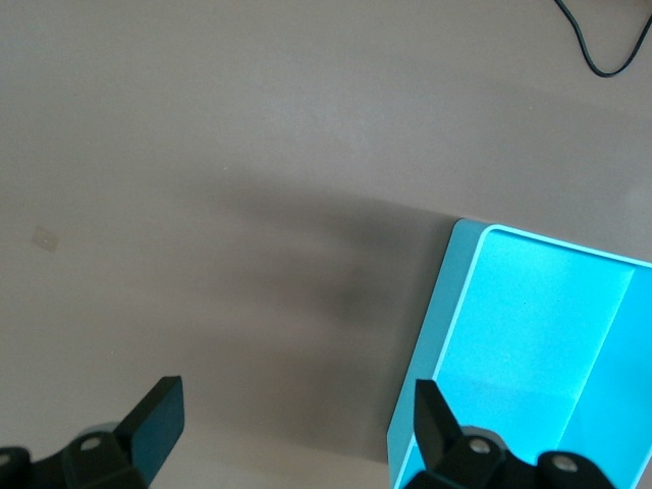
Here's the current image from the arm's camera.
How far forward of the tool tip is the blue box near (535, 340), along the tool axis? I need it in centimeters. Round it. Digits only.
30

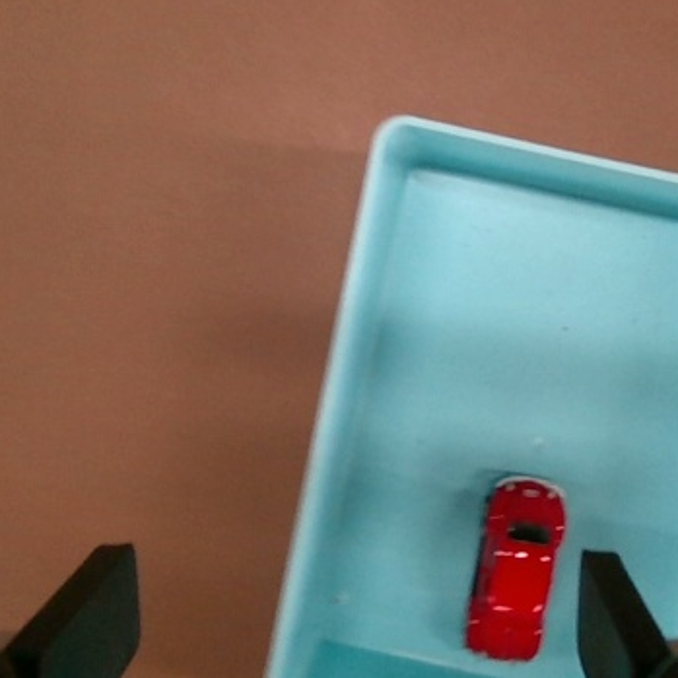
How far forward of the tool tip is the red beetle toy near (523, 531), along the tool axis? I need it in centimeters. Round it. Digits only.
23

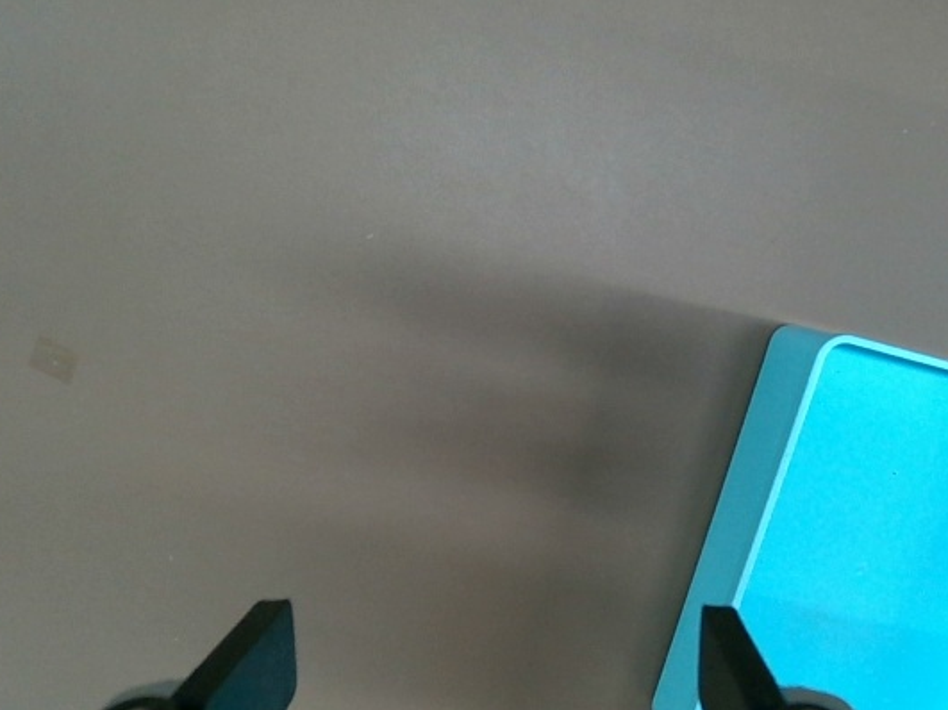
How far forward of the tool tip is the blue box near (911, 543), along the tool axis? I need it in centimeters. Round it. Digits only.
30

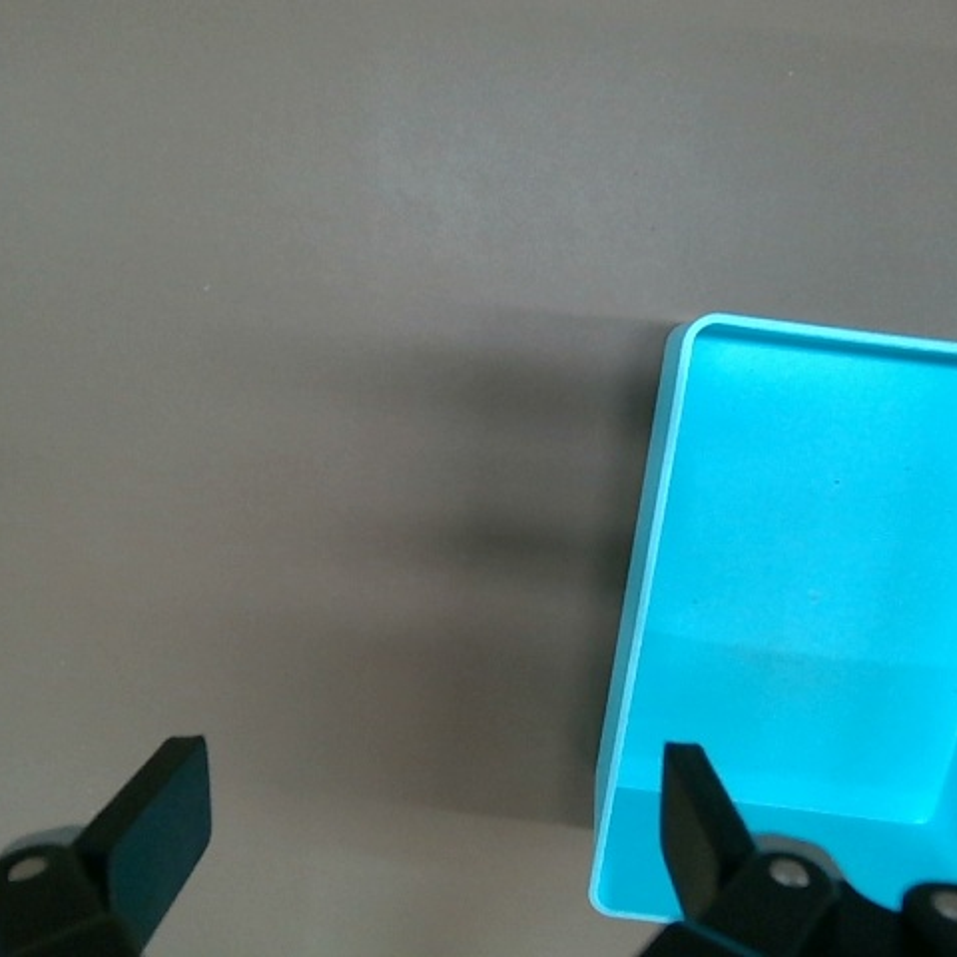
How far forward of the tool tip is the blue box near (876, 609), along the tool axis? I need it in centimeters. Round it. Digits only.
29

